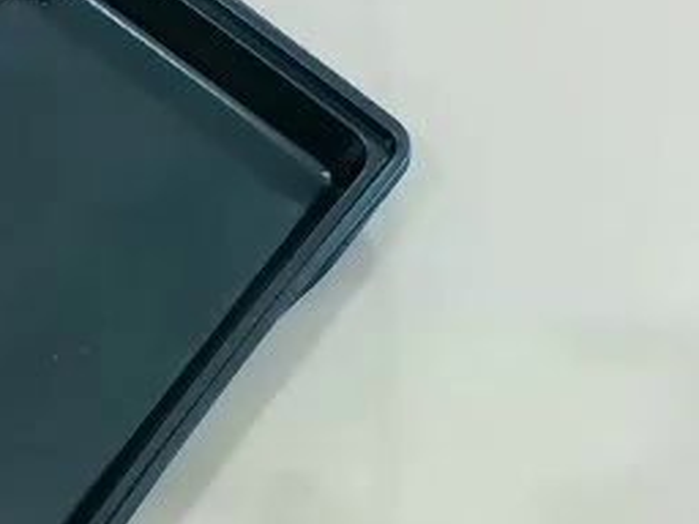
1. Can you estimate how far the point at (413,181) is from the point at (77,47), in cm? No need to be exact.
11 centimetres
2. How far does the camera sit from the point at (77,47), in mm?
270 millimetres
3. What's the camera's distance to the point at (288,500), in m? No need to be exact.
0.26 metres
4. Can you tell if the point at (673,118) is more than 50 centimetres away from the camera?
no
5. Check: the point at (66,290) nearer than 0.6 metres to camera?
yes
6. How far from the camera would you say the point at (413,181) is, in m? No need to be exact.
0.28 metres
